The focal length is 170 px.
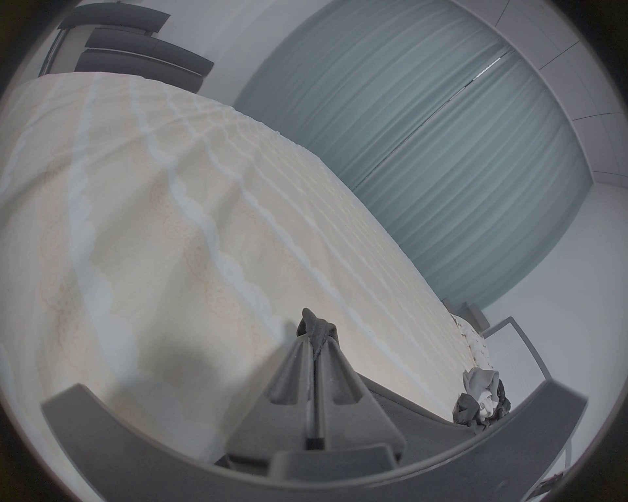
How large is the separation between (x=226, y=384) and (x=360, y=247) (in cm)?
32.1

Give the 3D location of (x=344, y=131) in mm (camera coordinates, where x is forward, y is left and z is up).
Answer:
(1192, -255, 970)

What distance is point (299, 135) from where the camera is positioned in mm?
1332

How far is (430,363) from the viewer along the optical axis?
239mm

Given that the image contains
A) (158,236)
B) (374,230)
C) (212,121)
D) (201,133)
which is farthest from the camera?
(374,230)

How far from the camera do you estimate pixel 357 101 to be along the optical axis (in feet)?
3.498

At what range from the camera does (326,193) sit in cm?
45.1

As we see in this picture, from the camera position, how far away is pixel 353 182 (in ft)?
4.274

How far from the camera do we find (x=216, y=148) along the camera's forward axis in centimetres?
18.7

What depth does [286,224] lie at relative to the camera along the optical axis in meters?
0.194

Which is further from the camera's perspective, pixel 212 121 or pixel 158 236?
pixel 212 121

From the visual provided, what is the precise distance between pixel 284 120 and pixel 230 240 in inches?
67.60

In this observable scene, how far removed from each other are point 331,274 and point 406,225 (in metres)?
1.318

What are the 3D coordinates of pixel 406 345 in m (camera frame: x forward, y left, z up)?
(0.215, -0.140, -0.141)

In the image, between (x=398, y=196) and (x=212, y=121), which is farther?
(x=398, y=196)

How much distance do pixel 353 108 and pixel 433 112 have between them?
64.5 centimetres

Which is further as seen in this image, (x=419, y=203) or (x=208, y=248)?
(x=419, y=203)

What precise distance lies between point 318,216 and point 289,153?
1.130 ft

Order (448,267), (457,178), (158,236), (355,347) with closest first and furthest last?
(158,236) → (355,347) → (457,178) → (448,267)

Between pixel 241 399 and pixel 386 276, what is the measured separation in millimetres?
349

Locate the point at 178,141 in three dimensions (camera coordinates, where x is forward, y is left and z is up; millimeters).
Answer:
(137, 150, 122)

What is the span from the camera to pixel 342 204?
51.9 cm

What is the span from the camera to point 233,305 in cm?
9.1
